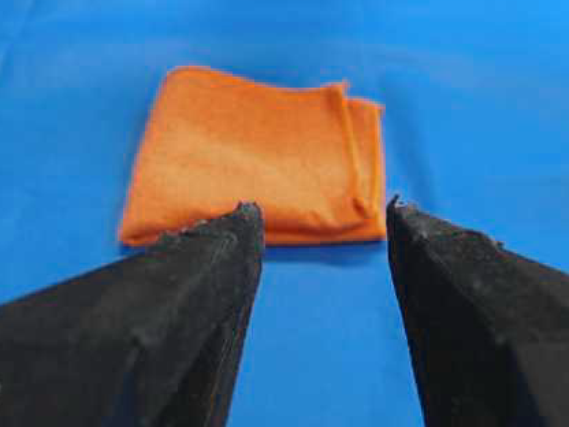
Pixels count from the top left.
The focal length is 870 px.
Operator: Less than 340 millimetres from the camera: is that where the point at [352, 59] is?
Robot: No.
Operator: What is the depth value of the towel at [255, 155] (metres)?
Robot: 0.540
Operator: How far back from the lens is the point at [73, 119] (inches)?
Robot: 23.5
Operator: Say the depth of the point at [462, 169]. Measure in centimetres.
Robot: 55.6
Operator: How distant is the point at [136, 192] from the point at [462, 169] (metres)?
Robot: 0.208
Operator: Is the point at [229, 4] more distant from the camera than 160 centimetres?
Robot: No.
